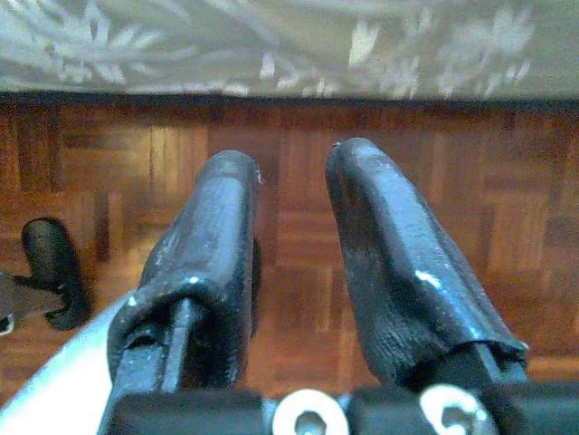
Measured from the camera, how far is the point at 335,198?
0.303ft

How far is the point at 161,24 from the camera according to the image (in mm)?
331

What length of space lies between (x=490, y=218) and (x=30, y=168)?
867 millimetres

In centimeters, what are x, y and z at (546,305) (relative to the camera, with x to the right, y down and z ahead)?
(51.7, 18.3, 70.8)

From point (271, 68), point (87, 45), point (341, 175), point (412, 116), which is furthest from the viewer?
point (412, 116)

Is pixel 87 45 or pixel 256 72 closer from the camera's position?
pixel 87 45

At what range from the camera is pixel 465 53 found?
0.42 m

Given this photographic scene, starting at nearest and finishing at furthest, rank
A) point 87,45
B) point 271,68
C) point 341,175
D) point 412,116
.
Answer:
point 341,175, point 87,45, point 271,68, point 412,116

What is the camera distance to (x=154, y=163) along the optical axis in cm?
66.6

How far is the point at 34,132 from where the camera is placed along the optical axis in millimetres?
655

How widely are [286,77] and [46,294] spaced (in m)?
0.53

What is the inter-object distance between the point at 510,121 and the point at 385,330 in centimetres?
73.1

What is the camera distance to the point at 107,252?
0.68m

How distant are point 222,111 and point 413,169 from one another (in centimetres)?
36.8

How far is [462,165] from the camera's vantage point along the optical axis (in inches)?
26.19

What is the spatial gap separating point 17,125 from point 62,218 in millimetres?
184

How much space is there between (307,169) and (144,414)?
63.4 centimetres

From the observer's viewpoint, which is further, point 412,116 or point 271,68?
point 412,116

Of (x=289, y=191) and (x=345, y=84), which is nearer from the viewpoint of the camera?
(x=345, y=84)

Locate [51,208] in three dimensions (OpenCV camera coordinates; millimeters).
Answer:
(-441, -9, 674)

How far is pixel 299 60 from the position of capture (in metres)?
0.41

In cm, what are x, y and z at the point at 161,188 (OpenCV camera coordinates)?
(-23.3, -4.7, 67.2)

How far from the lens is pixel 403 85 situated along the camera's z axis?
515 mm
